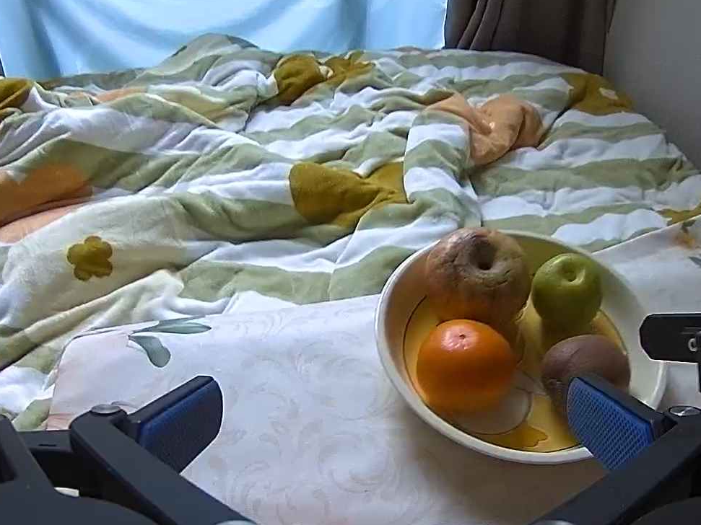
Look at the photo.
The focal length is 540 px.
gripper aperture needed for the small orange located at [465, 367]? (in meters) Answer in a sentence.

The small orange located at [465, 367] is approximately 0.058 m in width.

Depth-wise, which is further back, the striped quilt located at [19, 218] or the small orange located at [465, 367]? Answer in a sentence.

Looking at the striped quilt located at [19, 218] and the small orange located at [465, 367], the one further back is the striped quilt.

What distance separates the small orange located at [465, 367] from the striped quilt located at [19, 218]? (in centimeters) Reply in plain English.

Straight-line distance, the small orange located at [465, 367] to the striped quilt located at [19, 218]: 74.8 cm.

